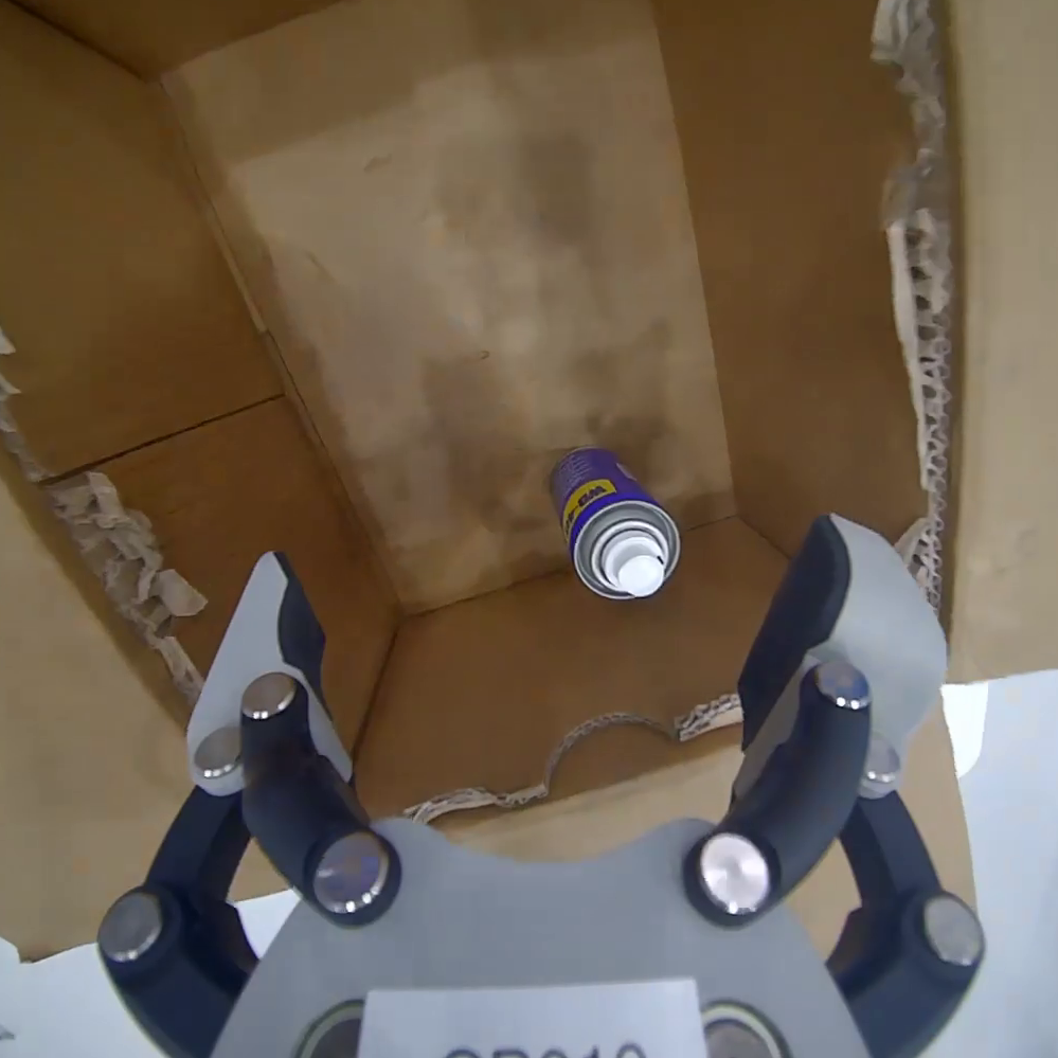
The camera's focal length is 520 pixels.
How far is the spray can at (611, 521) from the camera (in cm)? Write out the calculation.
True span ≈ 4.0 cm
Opposite edges: (571, 559), (645, 491)
Span in pixels = √((645 - 571)² + (559 - 491)²) = 100 px
Distance from the camera = focal length × true span / span in pixels = 520 × 4.0 / 100 = 20.8 cm
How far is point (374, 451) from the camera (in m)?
0.274
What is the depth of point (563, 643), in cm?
24.2
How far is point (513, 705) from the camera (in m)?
0.215
